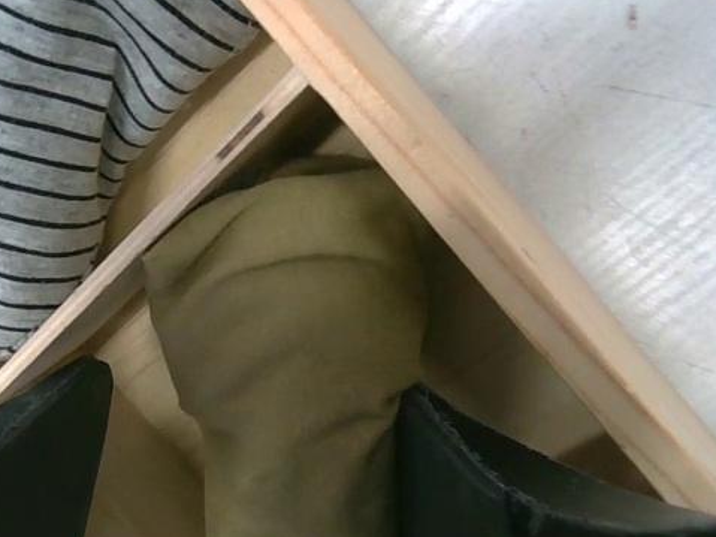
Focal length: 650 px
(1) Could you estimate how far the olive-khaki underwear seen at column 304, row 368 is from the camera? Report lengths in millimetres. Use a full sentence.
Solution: Measured from the camera, the olive-khaki underwear seen at column 304, row 368 is 113 mm away.
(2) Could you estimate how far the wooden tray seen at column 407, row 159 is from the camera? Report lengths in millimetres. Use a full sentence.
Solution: Measured from the camera, the wooden tray seen at column 407, row 159 is 92 mm away.
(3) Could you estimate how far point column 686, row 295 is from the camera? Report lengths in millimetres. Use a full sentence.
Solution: Measured from the camera, point column 686, row 295 is 139 mm away.
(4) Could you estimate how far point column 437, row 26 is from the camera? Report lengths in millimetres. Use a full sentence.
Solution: Measured from the camera, point column 437, row 26 is 133 mm away.
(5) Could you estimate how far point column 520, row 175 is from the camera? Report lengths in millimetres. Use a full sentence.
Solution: Measured from the camera, point column 520, row 175 is 138 mm away.
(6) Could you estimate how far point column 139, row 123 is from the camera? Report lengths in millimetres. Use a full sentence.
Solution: Measured from the camera, point column 139, row 123 is 130 mm away.
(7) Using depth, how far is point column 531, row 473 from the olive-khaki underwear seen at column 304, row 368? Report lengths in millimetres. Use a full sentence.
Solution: distance from point column 531, row 473 to the olive-khaki underwear seen at column 304, row 368 is roughly 42 mm
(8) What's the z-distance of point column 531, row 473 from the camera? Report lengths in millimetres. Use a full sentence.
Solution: The distance from the camera to point column 531, row 473 comes out to 86 mm.
